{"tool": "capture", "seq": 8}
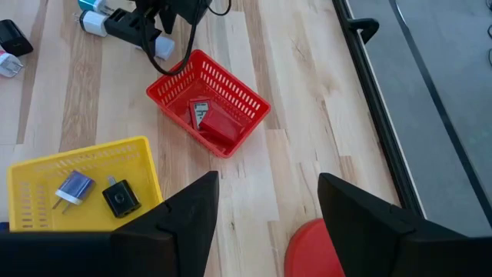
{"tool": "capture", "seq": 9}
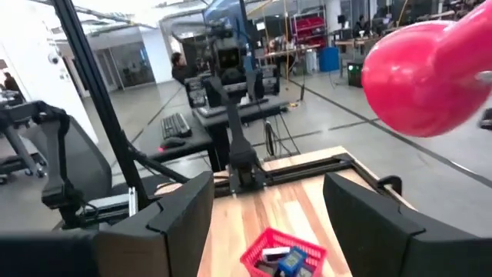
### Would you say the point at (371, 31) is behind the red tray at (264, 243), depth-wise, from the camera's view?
yes

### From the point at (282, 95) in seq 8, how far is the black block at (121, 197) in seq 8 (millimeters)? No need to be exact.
A string stretched from the point at (282, 95) in seq 8 to the black block at (121, 197) in seq 8 would measure 316 millimetres.

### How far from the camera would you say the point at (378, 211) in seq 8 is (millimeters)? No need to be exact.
From the lens, the point at (378, 211) in seq 8 is about 70 millimetres away.

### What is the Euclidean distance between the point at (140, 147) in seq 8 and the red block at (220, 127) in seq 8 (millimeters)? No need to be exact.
The actual distance between the point at (140, 147) in seq 8 and the red block at (220, 127) in seq 8 is close to 119 millimetres.

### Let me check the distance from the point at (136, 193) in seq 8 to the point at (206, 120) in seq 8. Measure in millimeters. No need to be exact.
As the crow flies, the point at (136, 193) in seq 8 to the point at (206, 120) in seq 8 is 145 millimetres.

